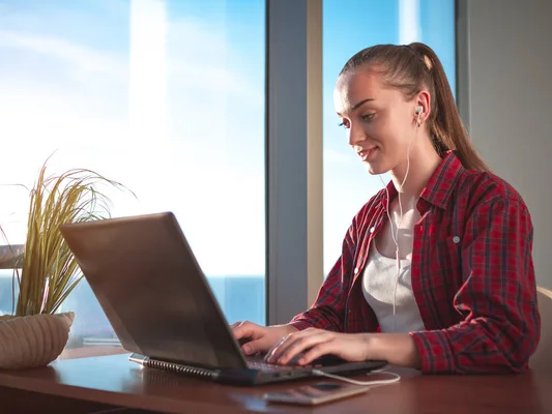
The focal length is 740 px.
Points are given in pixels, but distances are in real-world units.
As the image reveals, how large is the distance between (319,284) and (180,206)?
0.59 m

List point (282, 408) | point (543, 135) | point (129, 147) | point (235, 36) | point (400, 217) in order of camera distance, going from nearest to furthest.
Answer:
point (282, 408) → point (400, 217) → point (129, 147) → point (235, 36) → point (543, 135)

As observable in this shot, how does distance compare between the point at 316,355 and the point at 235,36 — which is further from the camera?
the point at 235,36

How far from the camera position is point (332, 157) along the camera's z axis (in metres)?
2.95

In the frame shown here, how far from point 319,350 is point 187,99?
145cm

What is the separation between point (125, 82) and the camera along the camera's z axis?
2236 mm

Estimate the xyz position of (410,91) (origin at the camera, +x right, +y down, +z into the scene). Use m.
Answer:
(0.32, -0.27, 1.73)

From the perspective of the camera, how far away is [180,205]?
2.38 m

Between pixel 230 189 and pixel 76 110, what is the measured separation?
0.66 m

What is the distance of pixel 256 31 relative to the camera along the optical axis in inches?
106

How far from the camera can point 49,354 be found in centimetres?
140

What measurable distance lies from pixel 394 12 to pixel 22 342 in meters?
2.74

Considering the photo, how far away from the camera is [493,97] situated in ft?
12.9

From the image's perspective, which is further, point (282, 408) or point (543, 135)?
point (543, 135)

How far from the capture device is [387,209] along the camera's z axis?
185cm

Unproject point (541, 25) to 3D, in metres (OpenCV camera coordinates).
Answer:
(1.36, -0.93, 3.75)

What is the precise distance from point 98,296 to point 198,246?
3.61 feet

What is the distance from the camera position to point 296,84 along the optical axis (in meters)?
2.62

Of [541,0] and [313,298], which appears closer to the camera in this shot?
[313,298]

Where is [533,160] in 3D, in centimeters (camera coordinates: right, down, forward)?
(132, -24, 375)

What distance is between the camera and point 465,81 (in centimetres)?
413

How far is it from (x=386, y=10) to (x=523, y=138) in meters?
0.99

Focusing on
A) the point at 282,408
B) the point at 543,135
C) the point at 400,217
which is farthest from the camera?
the point at 543,135
